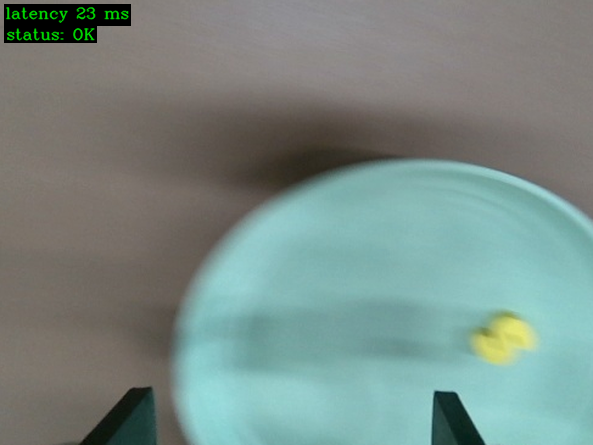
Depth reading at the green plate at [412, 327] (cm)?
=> 20.8 centimeters
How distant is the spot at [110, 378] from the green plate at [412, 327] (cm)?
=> 14.9 centimeters
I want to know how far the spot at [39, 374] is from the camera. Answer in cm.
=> 23.8 centimeters
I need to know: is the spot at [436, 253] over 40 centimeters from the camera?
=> No
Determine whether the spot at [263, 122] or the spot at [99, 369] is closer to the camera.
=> The spot at [263, 122]
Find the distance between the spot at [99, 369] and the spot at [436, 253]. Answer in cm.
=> 17.0 centimeters
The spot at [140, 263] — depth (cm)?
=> 21.6 centimeters
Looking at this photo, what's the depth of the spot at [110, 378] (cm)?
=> 23.6 centimeters
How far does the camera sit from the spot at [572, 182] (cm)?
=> 19.0 centimeters
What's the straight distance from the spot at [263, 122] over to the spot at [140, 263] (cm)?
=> 8.5 centimeters
